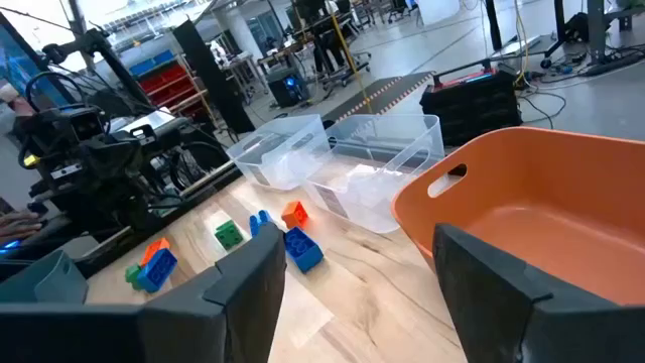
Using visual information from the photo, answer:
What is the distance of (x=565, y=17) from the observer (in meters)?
2.657

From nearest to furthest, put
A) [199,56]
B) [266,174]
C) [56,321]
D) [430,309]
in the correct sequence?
[56,321] < [430,309] < [266,174] < [199,56]

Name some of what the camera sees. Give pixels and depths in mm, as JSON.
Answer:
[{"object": "orange bin", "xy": [545, 202], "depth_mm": 295}]

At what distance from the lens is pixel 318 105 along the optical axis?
395.6 centimetres

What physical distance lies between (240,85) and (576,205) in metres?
4.626

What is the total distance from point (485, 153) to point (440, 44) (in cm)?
383.8

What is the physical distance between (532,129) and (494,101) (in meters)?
1.858

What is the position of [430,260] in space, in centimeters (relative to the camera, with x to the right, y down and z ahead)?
(7.9, 5.8, 24.7)

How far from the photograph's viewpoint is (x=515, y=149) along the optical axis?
298 millimetres

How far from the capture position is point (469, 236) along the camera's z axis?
92mm

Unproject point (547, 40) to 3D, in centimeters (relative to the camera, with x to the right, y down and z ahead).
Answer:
(183.9, -118.9, 269.5)

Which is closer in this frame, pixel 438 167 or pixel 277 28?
pixel 438 167

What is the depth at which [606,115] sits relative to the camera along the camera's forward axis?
1769 millimetres

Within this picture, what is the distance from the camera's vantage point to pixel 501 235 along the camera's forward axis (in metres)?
0.298

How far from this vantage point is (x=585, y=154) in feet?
0.815

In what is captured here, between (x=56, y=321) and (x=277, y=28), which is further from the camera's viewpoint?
(x=277, y=28)

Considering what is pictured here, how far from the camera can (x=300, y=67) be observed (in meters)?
4.475

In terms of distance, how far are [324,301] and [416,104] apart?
8.889 feet
